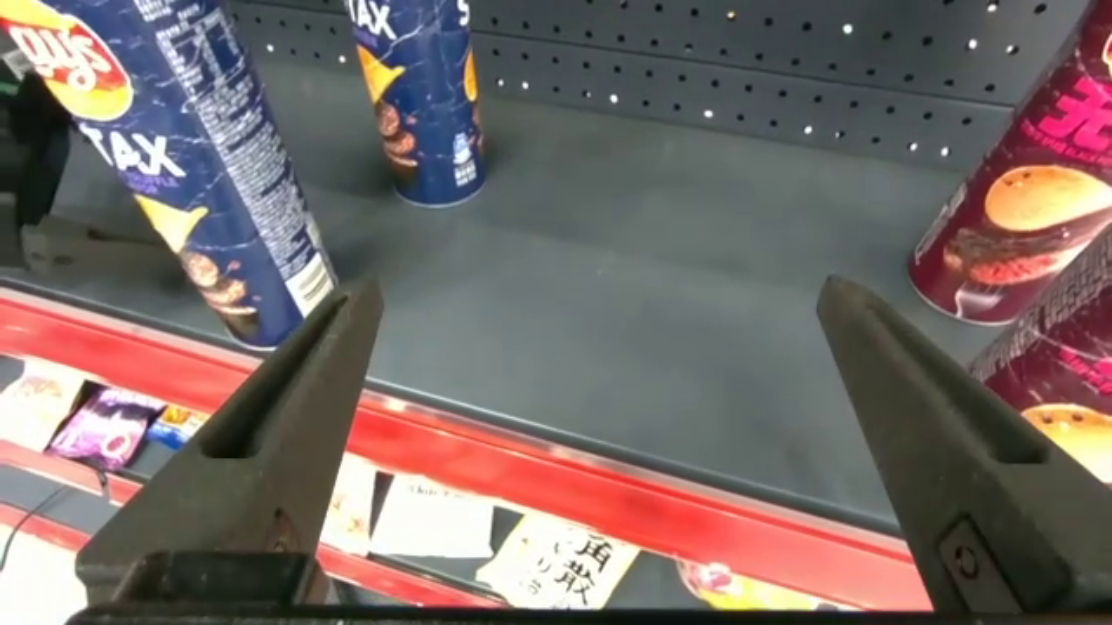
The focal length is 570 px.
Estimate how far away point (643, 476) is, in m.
0.266
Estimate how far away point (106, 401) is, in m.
0.736
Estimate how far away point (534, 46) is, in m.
0.439
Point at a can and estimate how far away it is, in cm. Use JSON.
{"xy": [141, 63], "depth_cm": 18.4}
